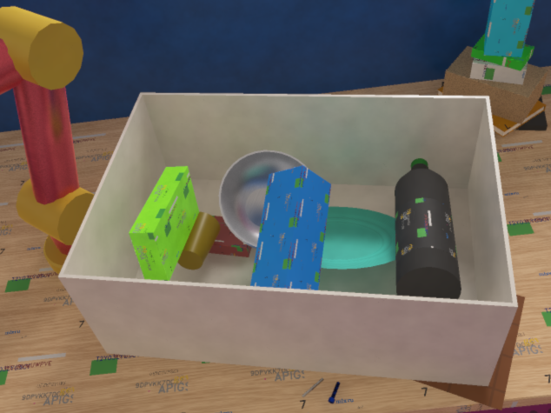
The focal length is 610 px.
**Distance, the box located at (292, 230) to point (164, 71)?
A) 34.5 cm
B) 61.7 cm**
B

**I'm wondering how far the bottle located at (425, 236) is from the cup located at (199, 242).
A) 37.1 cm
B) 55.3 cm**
A

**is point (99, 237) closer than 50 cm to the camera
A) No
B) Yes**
A

